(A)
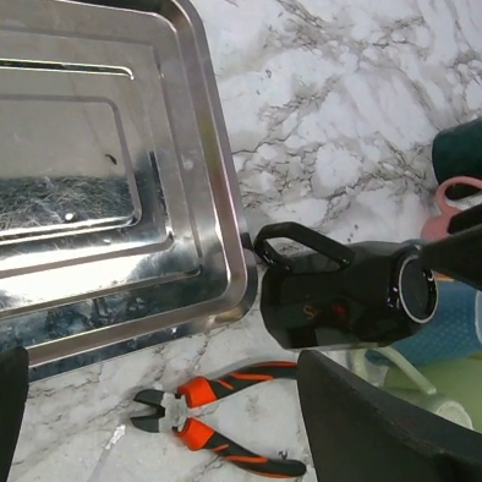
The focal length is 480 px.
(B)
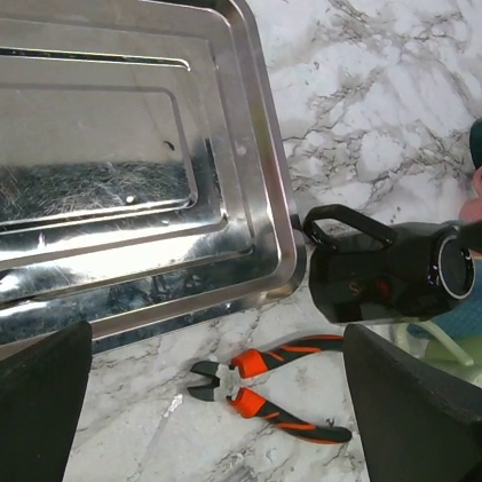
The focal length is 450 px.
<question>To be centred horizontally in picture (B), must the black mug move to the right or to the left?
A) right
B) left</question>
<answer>B</answer>
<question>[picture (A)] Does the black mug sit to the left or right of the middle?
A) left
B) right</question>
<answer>B</answer>
